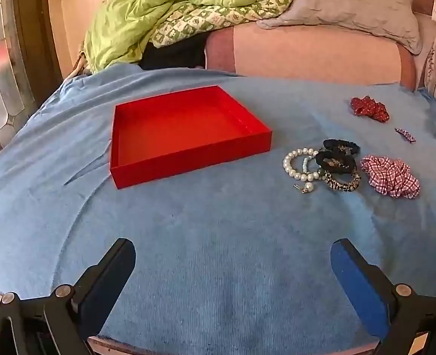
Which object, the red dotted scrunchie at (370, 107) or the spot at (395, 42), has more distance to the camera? The spot at (395, 42) is further away.
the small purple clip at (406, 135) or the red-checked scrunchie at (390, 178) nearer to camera That would be the red-checked scrunchie.
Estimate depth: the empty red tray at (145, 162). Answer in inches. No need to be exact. It's about 11in away.
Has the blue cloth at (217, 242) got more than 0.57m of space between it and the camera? No
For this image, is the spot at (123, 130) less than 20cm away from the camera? No
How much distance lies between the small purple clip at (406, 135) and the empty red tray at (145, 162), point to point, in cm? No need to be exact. Straight line: 50cm.
